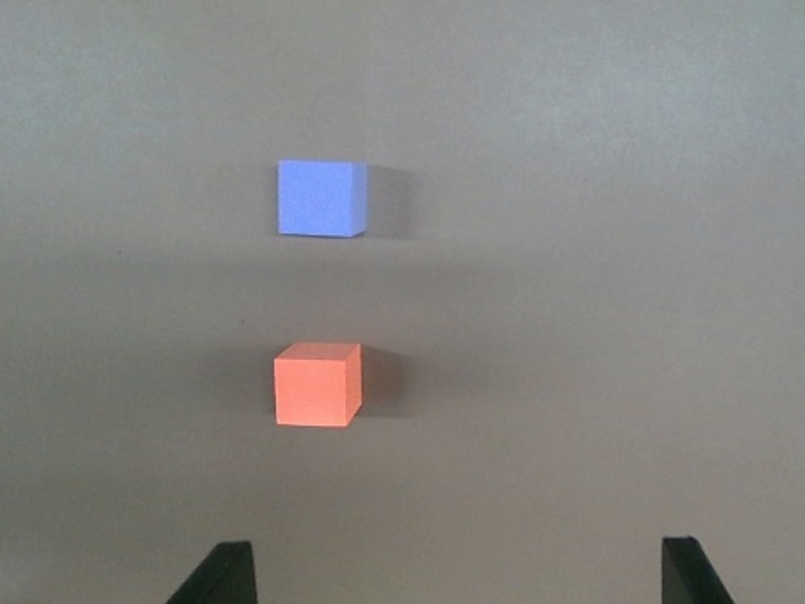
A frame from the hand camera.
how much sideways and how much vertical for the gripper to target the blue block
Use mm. Shift 135 millimetres to the left and 101 millimetres up.
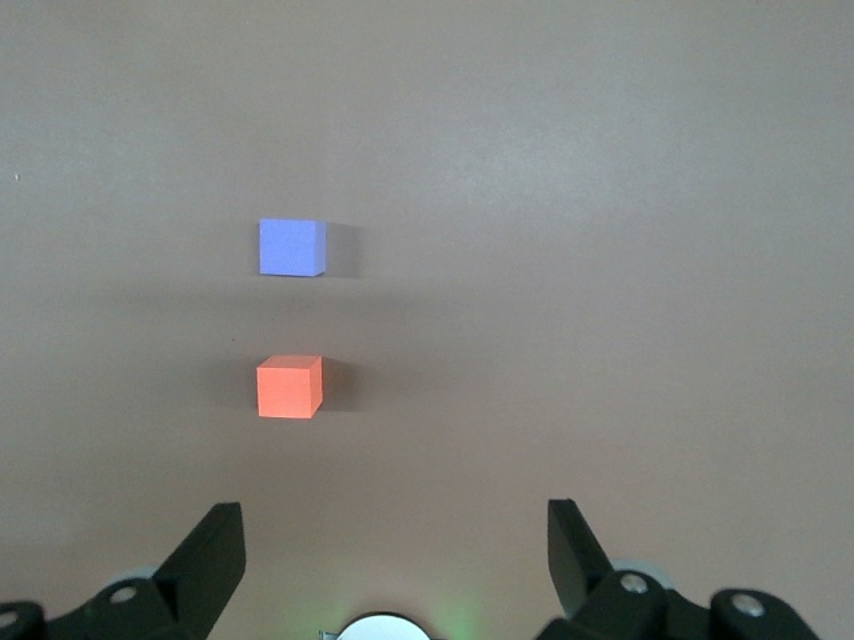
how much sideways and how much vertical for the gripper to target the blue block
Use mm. Shift 135 millimetres to the left and 98 millimetres up.
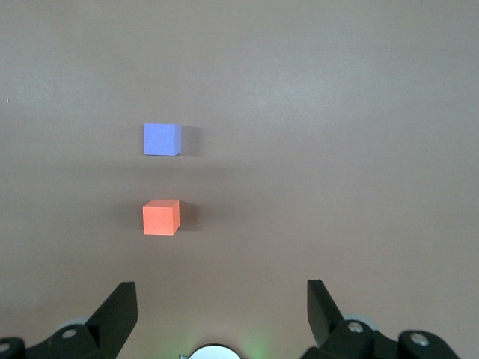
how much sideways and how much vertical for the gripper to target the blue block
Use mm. Shift 138 millimetres to the left and 96 millimetres up.
